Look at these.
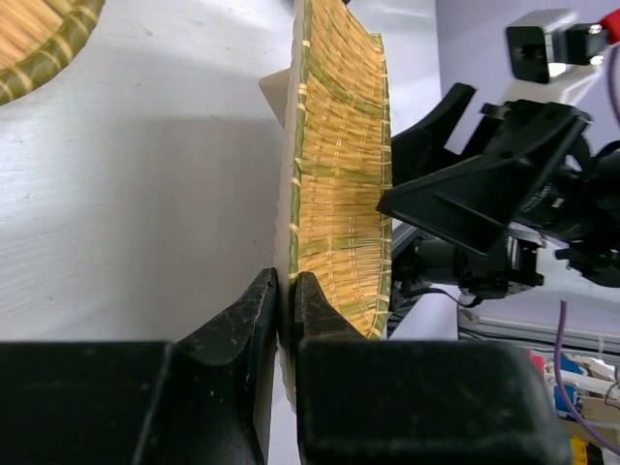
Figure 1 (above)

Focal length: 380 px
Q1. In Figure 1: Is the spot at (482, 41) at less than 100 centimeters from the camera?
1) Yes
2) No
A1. 1)

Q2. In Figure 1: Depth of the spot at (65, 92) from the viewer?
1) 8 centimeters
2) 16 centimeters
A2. 2)

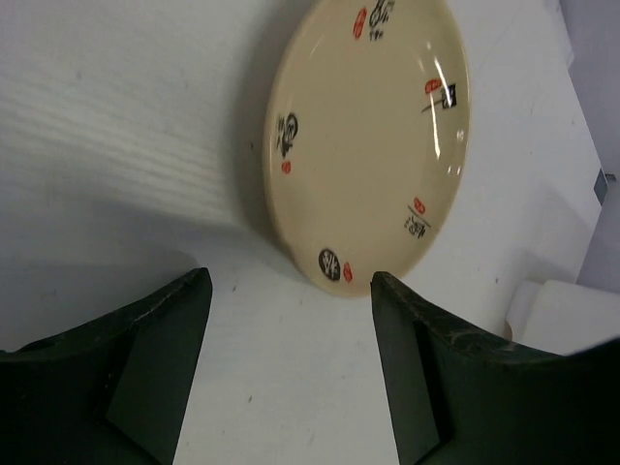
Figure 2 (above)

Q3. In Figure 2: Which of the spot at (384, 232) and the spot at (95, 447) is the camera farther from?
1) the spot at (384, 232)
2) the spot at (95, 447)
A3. 1)

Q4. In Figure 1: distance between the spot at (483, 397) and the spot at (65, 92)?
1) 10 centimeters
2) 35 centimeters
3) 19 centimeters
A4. 3)

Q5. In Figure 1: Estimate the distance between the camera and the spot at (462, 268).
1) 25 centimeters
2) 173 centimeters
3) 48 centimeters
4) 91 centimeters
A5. 3)

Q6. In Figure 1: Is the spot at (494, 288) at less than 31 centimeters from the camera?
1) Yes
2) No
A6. 2)

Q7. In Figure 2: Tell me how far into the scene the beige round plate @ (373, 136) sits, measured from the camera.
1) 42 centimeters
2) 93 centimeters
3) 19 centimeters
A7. 3)

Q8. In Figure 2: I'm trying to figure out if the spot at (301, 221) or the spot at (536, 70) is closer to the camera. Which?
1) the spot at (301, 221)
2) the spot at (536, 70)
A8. 1)

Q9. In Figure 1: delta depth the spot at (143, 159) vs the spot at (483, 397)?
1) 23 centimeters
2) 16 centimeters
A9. 2)

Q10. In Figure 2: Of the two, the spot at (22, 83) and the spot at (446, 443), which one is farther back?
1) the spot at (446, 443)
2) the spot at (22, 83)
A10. 2)

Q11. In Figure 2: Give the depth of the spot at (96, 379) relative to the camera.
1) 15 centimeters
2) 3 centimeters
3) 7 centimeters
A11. 3)

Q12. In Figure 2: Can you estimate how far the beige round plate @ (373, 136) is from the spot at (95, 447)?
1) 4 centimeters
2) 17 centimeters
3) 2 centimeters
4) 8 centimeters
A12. 2)

